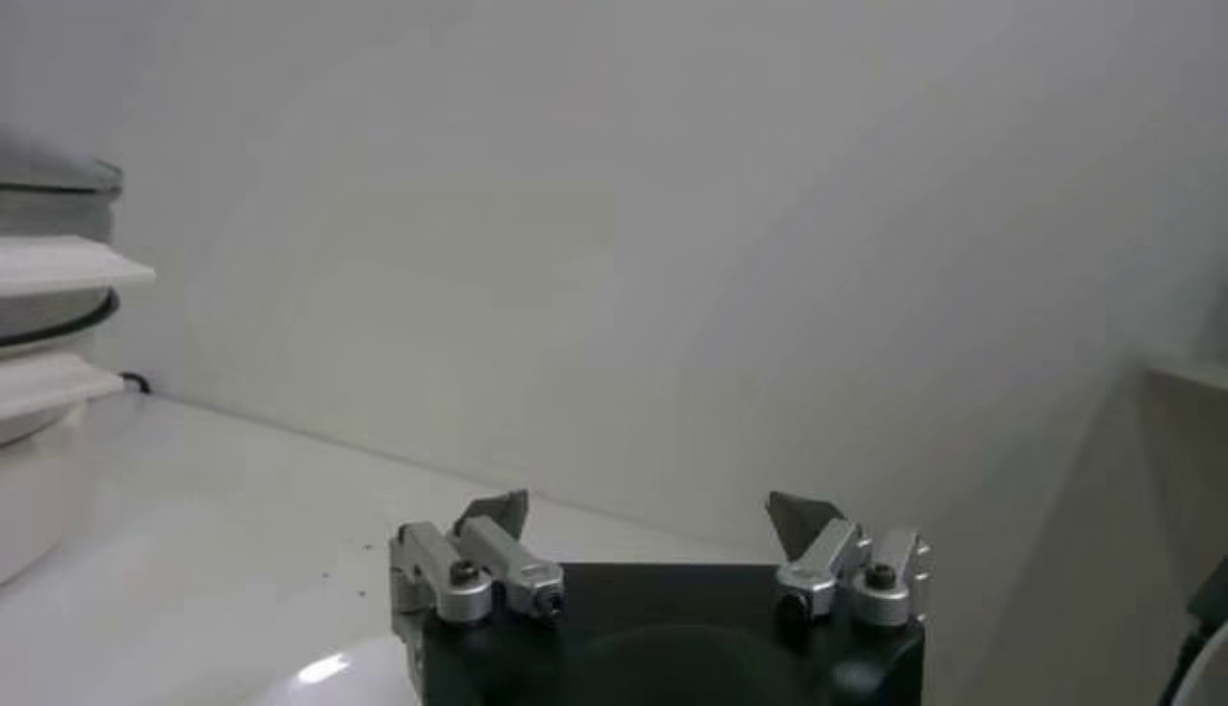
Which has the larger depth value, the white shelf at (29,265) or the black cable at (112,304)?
That would be the black cable.

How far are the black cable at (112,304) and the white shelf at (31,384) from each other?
Around 9.8cm.

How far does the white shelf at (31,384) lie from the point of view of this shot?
29.4cm or so.

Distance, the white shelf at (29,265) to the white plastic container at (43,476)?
Looks like 14.7cm.

